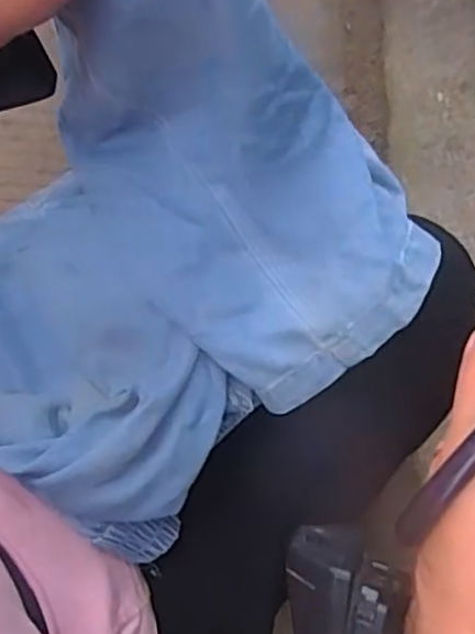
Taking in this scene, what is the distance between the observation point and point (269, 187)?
41.1cm

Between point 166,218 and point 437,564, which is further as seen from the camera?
point 166,218

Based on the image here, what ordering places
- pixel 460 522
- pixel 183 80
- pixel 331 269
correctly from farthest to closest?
pixel 331 269, pixel 183 80, pixel 460 522

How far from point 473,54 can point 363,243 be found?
629 mm

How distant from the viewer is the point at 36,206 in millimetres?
454

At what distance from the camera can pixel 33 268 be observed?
44.0 cm

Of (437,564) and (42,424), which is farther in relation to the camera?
(42,424)

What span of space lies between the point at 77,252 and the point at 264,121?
137 mm

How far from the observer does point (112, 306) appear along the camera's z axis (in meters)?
0.418

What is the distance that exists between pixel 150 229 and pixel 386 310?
5.56 inches

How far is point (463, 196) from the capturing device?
0.887 m

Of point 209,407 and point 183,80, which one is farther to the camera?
point 209,407

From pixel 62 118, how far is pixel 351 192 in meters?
0.173

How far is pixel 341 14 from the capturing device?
3.327ft

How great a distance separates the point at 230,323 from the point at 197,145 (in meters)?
0.101

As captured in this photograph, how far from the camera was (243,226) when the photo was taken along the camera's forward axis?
42.8 centimetres

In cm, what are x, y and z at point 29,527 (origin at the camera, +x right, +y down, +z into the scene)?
(-11.8, 11.9, 41.5)

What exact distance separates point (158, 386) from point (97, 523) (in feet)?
0.294

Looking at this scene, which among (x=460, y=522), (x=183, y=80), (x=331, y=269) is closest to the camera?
(x=460, y=522)

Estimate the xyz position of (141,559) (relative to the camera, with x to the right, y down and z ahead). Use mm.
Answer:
(-57, 144, 436)

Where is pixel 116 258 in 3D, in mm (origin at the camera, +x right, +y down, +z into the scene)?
(-70, -34, 423)

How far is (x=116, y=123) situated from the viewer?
1.334 feet

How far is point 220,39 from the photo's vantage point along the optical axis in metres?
0.345
